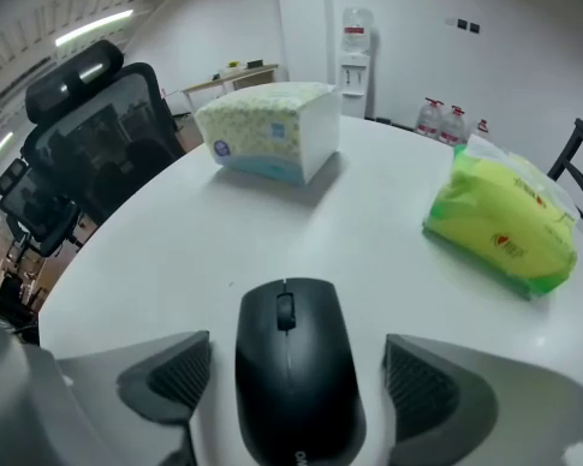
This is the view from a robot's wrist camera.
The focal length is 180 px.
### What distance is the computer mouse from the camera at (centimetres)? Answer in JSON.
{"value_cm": 7.5}

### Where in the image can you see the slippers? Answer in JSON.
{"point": null}

